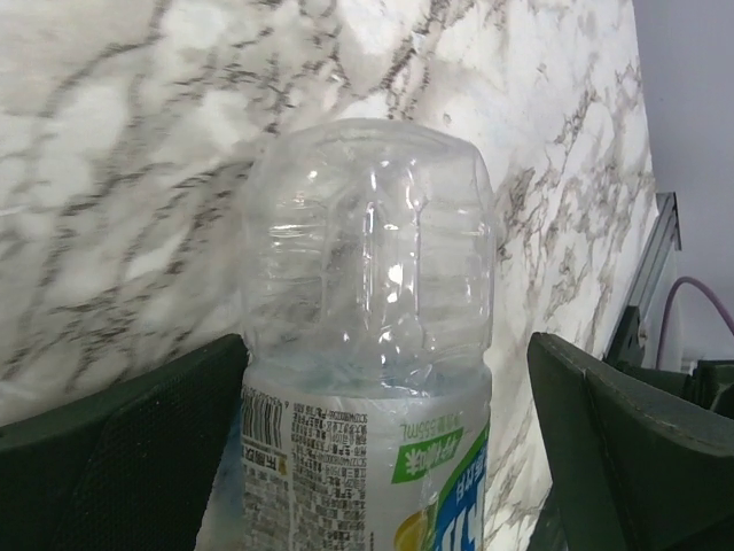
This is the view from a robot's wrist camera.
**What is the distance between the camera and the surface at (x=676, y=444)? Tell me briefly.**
Around 6.7 centimeters.

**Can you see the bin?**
No

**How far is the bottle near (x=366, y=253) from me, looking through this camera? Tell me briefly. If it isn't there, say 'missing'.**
The depth is 14.6 centimeters.

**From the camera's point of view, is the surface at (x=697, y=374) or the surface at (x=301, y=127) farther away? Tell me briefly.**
The surface at (x=697, y=374) is farther.

